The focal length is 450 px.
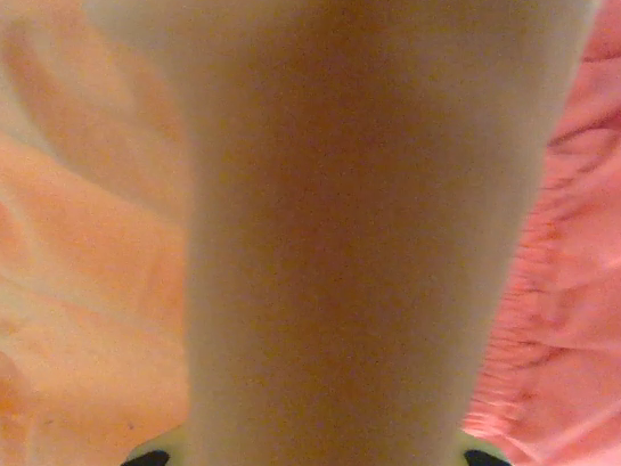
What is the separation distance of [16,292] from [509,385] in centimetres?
22.6

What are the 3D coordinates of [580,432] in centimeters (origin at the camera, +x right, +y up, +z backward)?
(14.0, -10.3, -22.7)

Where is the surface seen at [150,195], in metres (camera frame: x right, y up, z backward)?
(-0.061, 0.014, -0.170)

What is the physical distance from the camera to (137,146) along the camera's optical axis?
16.6cm

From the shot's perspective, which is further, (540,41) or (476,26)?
(540,41)

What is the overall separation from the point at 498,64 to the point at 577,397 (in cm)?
17.1

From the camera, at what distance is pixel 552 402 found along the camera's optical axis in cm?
22.4

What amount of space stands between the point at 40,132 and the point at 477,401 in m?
0.22

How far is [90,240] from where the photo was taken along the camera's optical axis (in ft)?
0.56

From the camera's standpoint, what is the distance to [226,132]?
15.7 centimetres

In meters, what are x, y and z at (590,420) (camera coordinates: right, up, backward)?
(0.146, -0.098, -0.228)

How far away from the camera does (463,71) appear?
18.0cm

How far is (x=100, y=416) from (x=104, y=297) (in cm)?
5.8

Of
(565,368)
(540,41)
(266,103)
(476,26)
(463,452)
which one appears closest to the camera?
(463,452)

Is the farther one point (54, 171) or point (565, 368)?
point (565, 368)

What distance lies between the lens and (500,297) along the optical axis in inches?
8.50

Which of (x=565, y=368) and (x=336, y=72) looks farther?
(x=565, y=368)

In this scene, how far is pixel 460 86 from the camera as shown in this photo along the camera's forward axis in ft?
0.59

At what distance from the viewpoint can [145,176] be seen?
16.8cm

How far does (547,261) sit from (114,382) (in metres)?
0.21

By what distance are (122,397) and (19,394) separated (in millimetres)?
47

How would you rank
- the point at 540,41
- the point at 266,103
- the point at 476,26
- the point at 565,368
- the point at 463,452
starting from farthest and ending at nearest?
the point at 565,368 → the point at 540,41 → the point at 476,26 → the point at 266,103 → the point at 463,452

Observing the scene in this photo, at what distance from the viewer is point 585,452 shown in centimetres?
23.5
